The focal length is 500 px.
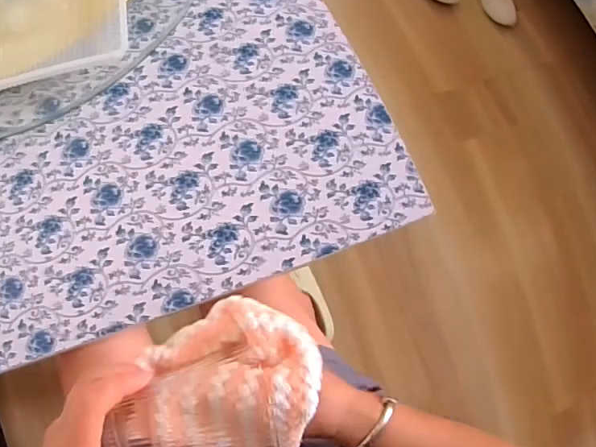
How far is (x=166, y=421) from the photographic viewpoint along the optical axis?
0.249 metres

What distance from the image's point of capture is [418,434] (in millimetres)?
293

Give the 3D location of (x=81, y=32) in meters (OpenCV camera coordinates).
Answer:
(-0.213, -0.203, 0.449)

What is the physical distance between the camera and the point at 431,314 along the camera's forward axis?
1022 millimetres

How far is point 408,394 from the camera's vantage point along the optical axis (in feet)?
3.217

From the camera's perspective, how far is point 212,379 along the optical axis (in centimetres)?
25.5

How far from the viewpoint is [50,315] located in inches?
15.77

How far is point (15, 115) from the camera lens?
0.446 metres

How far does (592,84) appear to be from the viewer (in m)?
1.271

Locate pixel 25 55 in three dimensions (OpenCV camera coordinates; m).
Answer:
(-0.277, -0.185, 0.444)

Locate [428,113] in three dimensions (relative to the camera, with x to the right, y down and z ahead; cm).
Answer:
(31.9, -26.2, 113.9)

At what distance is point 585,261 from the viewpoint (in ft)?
3.743
